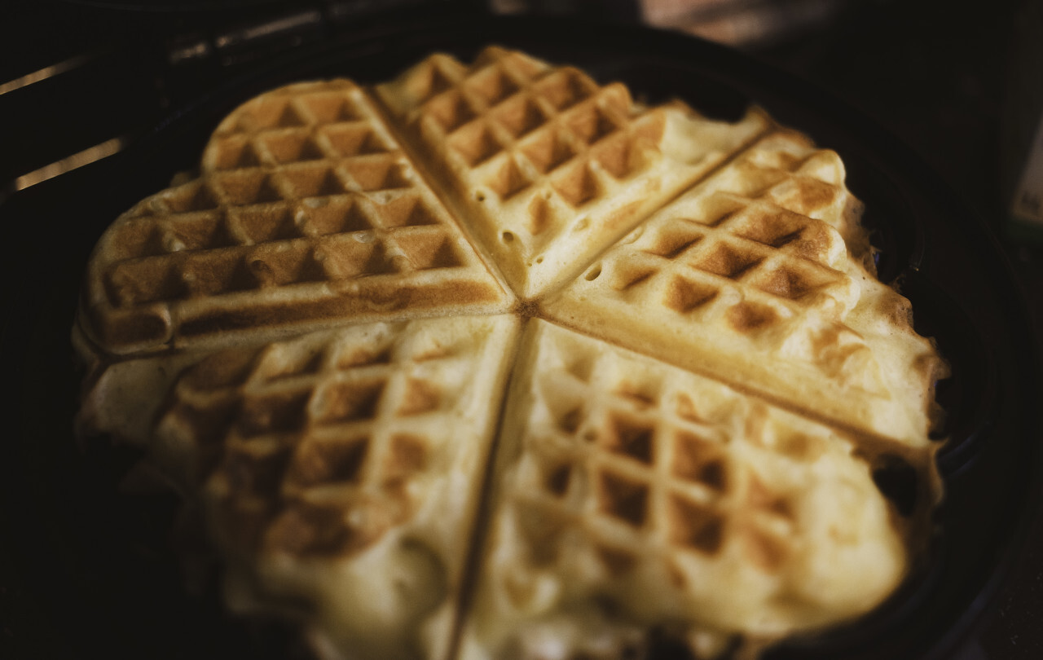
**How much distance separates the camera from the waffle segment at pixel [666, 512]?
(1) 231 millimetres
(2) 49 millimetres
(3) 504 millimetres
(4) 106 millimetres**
(1) 231 millimetres

